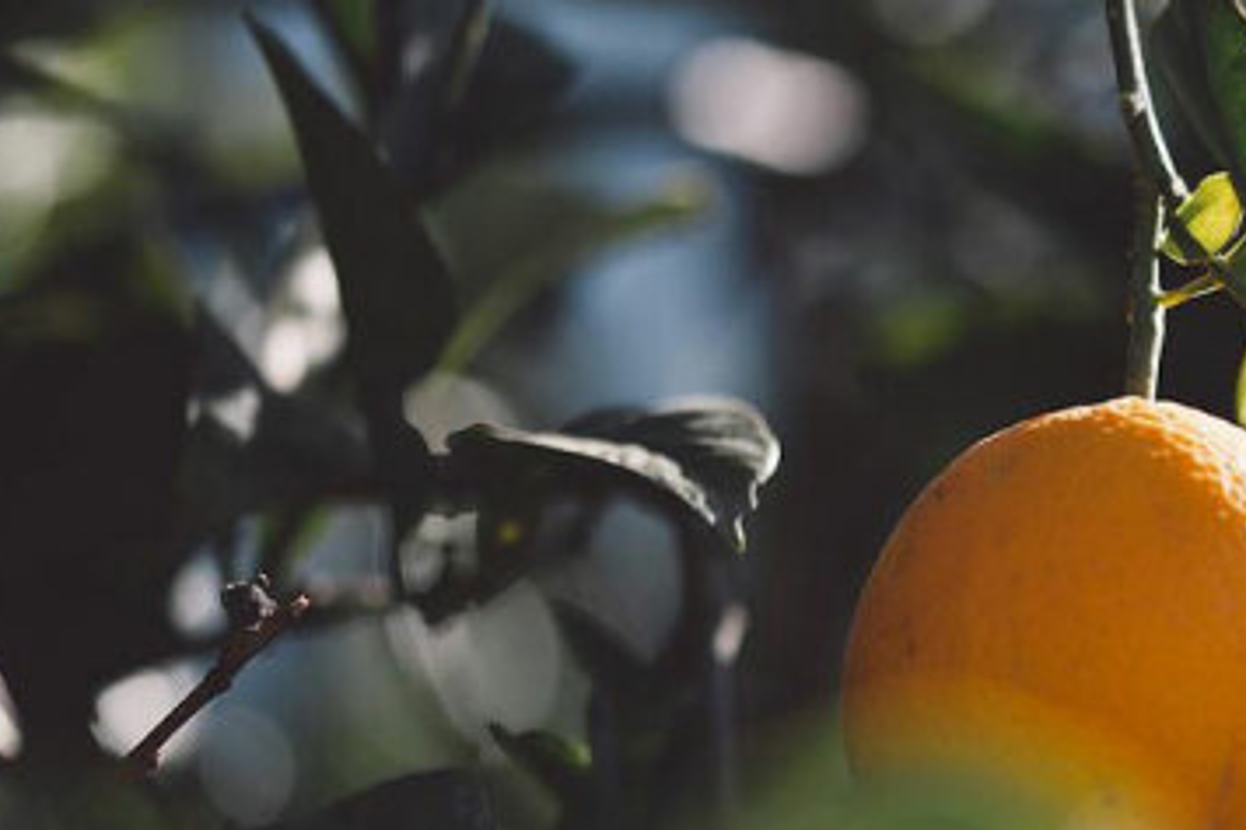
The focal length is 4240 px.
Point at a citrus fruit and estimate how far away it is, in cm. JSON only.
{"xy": [1153, 653], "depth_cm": 50.7}
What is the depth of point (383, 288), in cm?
60.4
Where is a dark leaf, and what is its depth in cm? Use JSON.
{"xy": [365, 232], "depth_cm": 59.9}
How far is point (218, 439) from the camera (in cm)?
63.3
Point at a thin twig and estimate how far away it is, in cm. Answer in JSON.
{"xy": [229, 663], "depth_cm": 52.5}
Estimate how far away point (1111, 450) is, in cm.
52.2
